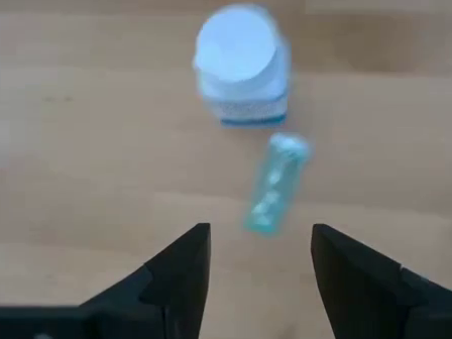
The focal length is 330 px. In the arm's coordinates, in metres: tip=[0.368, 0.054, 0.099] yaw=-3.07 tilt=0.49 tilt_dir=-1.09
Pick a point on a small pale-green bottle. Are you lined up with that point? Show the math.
Small pale-green bottle: pixel (272, 187)
Spot straight below the gripper: (284, 218)
Error right in the picture ≈ -0.008 m
Error up in the picture ≈ 0.021 m
Picture right, in the arm's axes = (cos(yaw), sin(yaw)) = (cos(-3.07), sin(-3.07)) = (-0.997, -0.072)
Picture up, in the arm's axes = (-sin(yaw), cos(yaw)) = (0.072, -0.997)
Move = error right × picture right + error up × picture up = -0.008 × (-0.997, -0.072) + 0.021 × (0.072, -0.997) = (0.009, -0.020) m
Goal = tip + move = (0.368, 0.054) + (0.009, -0.020) = (0.377, 0.034) m
Distance to move = √(0.009² + (-0.020)²) = 0.022 m
Lined up (within 0.02 m)? 0.022 ≥ 0.02, so no
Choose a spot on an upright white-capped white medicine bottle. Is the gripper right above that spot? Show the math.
Upright white-capped white medicine bottle: pixel (242, 67)
Spot straight below the gripper: (284, 218)
Error right in the picture ≈ -0.013 m
Error up in the picture ≈ 0.070 m
Picture right, in the arm's axes = (cos(yaw), sin(yaw)) = (cos(-3.07), sin(-3.07)) = (-0.997, -0.072)
Picture up, in the arm's axes = (-sin(yaw), cos(yaw)) = (0.072, -0.997)
Move = error right × picture right + error up × picture up = -0.013 × (-0.997, -0.072) + 0.070 × (0.072, -0.997) = (0.018, -0.069) m
Goal = tip + move = (0.368, 0.054) + (0.018, -0.069) = (0.386, -0.015) m
Distance to move = √(0.018² + (-0.069)²) = 0.071 m
Lined up (within 0.02 m)? 0.071 ≥ 0.02, so no
